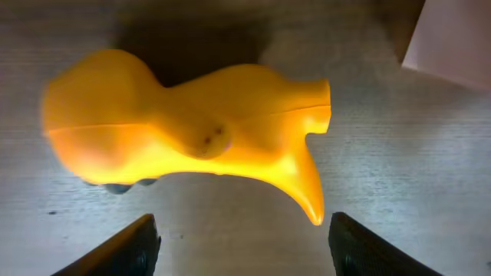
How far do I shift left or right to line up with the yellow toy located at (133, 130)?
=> Left: 49 mm
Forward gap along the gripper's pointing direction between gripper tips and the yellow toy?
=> 30 mm
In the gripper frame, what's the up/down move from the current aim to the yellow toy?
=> Up: 27 mm
